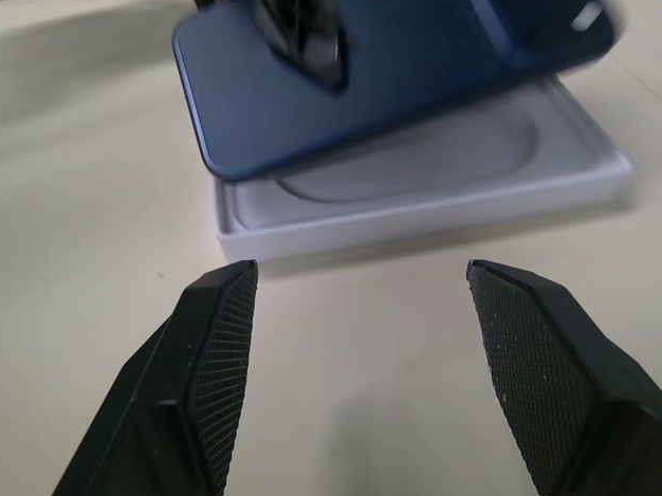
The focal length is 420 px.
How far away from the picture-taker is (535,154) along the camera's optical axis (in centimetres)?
18.9

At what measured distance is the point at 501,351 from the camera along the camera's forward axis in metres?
0.085

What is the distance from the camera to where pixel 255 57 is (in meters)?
0.160

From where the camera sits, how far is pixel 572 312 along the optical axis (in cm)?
7.0

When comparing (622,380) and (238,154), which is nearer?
(622,380)

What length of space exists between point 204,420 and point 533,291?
60 millimetres

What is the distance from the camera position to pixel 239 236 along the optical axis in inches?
6.44

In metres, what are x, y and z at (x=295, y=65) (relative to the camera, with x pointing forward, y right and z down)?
(0.156, -0.013, -0.069)

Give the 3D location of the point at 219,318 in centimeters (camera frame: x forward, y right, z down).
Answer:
(7.1, -1.9, 1.2)

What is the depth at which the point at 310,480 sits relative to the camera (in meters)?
0.119

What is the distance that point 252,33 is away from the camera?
163 mm

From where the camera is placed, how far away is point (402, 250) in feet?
0.561

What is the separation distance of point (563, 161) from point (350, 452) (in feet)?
0.503

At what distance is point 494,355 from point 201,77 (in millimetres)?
143

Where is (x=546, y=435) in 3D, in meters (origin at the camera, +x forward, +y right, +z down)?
(0.068, 0.035, 0.031)

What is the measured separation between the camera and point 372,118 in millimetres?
147

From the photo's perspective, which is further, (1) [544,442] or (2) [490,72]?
(2) [490,72]

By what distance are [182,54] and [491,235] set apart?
5.75 inches

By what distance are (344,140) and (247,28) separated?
0.210 feet

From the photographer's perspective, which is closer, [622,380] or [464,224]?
[622,380]

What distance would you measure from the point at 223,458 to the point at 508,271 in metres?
0.066
